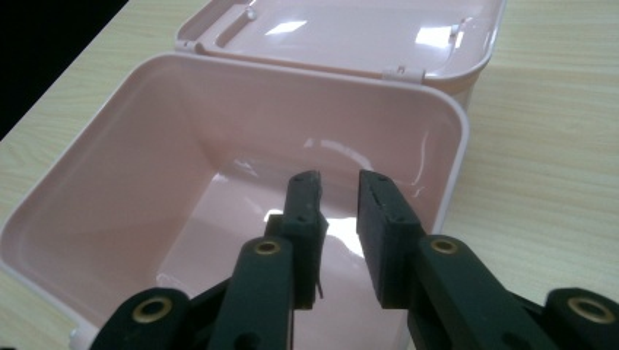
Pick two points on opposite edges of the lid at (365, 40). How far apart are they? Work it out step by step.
Actual size ≈ 20.4 cm
Edge pixels: (177, 40), (492, 40)
Apparent size = 492 - 177 = 315 px
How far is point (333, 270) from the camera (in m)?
0.244
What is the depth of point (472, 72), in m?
0.160
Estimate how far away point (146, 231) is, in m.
0.261
